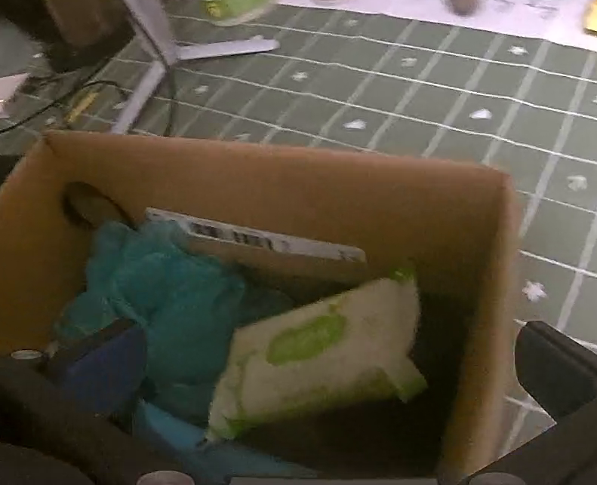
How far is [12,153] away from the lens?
626 millimetres

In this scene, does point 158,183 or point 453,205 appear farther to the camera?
point 158,183

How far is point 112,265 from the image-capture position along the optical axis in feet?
1.007

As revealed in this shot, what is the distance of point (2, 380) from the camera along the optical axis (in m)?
0.084

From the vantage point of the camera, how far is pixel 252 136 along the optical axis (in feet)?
1.678

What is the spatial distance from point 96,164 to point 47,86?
486 mm

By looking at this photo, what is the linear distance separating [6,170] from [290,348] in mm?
490

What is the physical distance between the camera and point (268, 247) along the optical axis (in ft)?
0.938

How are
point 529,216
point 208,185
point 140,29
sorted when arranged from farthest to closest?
point 140,29 → point 529,216 → point 208,185

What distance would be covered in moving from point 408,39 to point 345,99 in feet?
0.348

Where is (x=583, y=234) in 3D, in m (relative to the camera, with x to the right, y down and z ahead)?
(0.194, -0.002, 0.354)

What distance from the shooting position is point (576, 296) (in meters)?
0.332

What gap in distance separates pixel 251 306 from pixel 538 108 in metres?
0.302

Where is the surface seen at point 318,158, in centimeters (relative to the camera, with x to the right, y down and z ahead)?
(0.8, -3.4, 22.8)

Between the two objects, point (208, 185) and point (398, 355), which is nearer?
point (398, 355)

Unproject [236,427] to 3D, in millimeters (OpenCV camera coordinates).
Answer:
(-29, 85, 251)

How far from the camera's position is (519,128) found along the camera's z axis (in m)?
0.430

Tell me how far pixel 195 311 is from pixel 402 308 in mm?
107

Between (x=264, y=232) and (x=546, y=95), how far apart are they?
30.7cm

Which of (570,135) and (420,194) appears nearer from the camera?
(420,194)

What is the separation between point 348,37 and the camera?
57.4 cm

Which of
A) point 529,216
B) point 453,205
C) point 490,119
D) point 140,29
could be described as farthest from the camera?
point 140,29

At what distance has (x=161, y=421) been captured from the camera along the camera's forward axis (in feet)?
0.940
